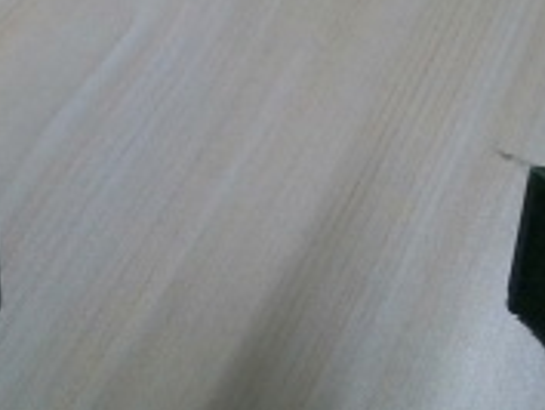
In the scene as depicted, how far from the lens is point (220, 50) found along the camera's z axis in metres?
0.173

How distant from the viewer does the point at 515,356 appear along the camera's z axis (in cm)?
15.3

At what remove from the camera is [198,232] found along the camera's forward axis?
0.152m

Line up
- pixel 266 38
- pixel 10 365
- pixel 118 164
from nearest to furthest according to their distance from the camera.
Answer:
pixel 10 365, pixel 118 164, pixel 266 38

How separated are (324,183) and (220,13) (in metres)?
0.056

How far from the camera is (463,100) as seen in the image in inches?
6.98

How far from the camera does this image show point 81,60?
0.166 meters

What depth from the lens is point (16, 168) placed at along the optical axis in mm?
152

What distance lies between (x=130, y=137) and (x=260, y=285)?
0.047 m

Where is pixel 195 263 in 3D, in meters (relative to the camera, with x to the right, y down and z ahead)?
(-0.018, 0.013, 0.150)

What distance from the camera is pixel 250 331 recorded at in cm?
14.6

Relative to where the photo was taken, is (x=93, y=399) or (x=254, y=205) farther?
(x=254, y=205)

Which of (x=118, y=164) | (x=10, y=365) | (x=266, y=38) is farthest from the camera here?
(x=266, y=38)

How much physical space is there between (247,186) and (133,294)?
37mm

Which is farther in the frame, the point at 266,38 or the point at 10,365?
the point at 266,38

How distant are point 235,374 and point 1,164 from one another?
72 mm

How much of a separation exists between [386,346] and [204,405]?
0.041 metres

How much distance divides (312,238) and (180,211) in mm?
31

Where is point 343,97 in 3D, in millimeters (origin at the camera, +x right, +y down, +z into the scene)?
(18, -28, 173)

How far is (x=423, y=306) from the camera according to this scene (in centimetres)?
15.4

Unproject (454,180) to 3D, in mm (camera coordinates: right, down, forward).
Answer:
(43, -6, 167)

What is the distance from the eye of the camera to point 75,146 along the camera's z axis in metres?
0.156

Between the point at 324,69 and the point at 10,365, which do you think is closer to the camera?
the point at 10,365
